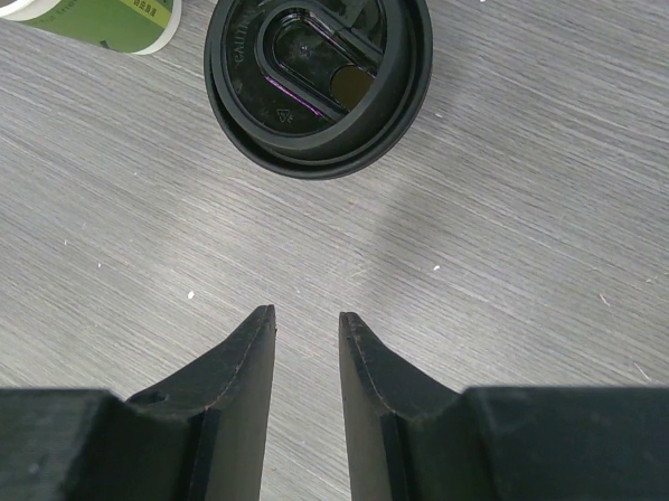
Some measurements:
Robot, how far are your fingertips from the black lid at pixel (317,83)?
Approximately 8.5 cm

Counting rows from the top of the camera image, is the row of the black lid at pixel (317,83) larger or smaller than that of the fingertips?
Smaller

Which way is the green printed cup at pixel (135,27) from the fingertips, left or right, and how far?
Left 10.3 cm

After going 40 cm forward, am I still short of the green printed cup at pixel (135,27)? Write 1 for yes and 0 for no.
0

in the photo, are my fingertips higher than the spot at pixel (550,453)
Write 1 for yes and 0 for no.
1

